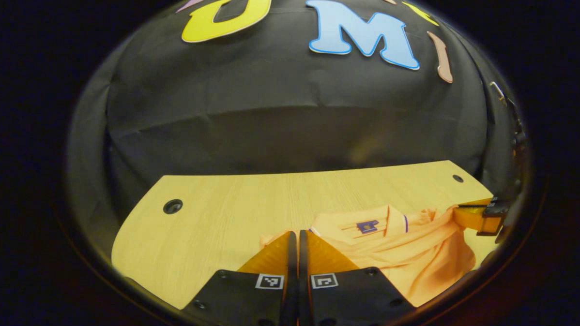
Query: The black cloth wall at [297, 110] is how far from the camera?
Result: Approximately 366mm.
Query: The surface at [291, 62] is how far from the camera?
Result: Approximately 318mm.
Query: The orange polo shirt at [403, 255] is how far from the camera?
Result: Approximately 135mm.
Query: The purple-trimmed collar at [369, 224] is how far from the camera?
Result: Approximately 213mm.
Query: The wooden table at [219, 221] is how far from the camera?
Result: Approximately 241mm.
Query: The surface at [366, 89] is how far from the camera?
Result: Approximately 319mm.
